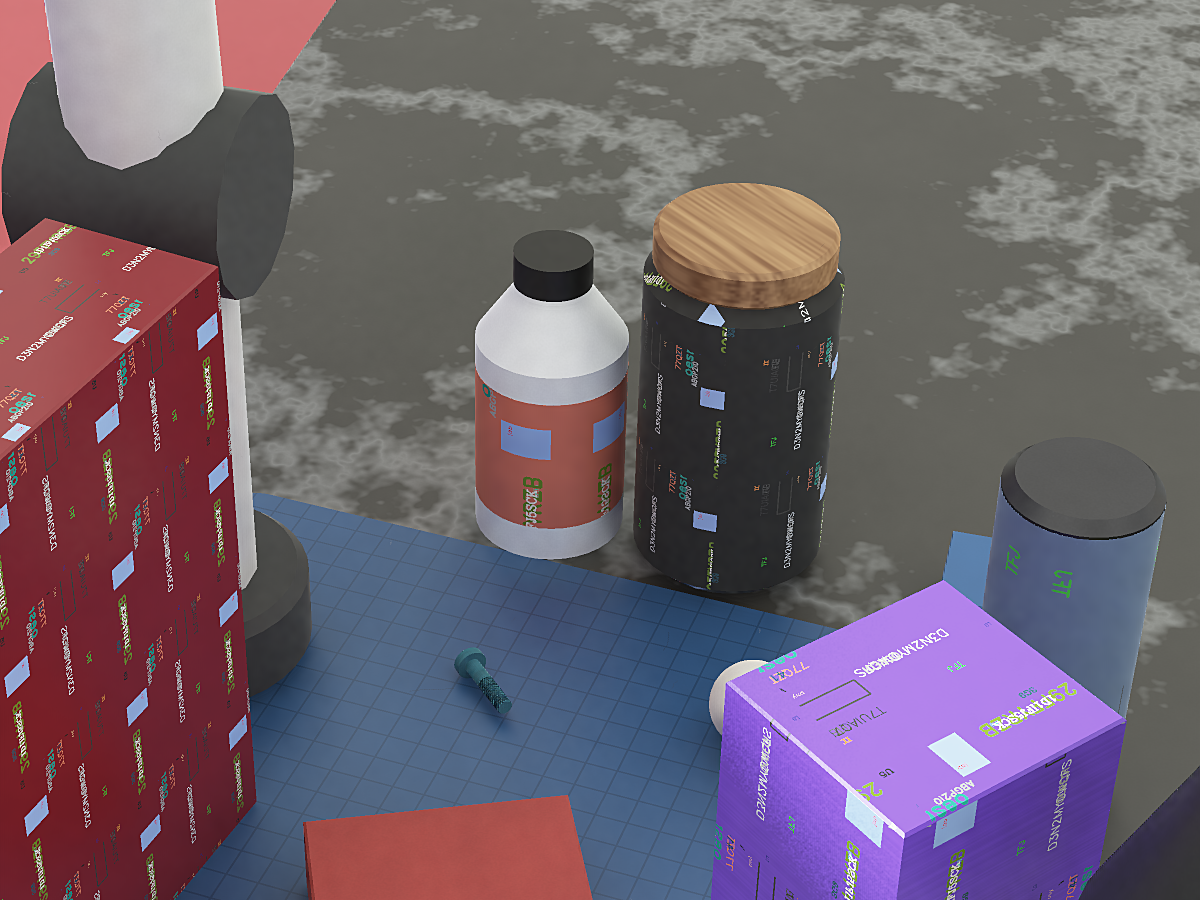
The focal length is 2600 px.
- Checking: how far is the jar @ (x=736, y=386) from my camera right now (centimeters)? Just the number.
= 93.4
- Checking: how far is the bolt @ (x=476, y=671) from my camera right now (centimeters)? Just the number.
= 94.4
- Checking: how far is the bottle @ (x=550, y=405) from my camera right now (centimeters)? Just the number.
= 96.9
